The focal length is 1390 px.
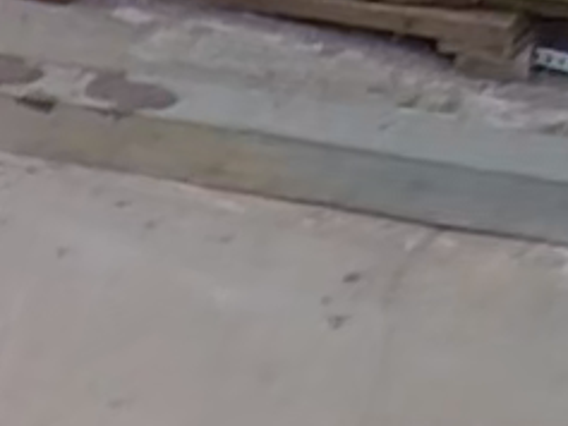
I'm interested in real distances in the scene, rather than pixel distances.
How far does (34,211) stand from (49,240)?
0.050m

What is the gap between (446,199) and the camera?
1509 mm

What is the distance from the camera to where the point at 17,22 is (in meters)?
1.923

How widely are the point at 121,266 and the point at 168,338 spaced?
106 millimetres

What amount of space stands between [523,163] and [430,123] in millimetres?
200

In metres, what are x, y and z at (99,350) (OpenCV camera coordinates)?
(-0.202, 0.151, 1.539)

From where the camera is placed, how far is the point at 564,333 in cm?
139.8

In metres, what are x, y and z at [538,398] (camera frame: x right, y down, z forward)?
(0.252, 0.184, 1.381)

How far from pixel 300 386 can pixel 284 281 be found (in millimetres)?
113

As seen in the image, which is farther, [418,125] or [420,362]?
[418,125]

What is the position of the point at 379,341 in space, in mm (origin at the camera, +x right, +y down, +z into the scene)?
(99, 132, 1439)

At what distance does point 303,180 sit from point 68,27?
1.606 ft

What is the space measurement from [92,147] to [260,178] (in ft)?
0.661

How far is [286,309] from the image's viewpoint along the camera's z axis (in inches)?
57.79

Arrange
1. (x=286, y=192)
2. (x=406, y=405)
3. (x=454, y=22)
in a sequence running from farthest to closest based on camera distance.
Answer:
(x=454, y=22) → (x=286, y=192) → (x=406, y=405)

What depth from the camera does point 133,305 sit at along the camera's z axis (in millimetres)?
1527

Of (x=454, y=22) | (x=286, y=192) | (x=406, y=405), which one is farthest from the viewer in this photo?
(x=454, y=22)

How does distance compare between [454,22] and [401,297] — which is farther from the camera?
[454,22]

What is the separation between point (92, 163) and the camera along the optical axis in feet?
5.366

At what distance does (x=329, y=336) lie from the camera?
56.63 inches

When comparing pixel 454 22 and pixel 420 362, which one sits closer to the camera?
pixel 420 362

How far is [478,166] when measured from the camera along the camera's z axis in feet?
4.844

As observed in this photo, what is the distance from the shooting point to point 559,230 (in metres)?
1.491
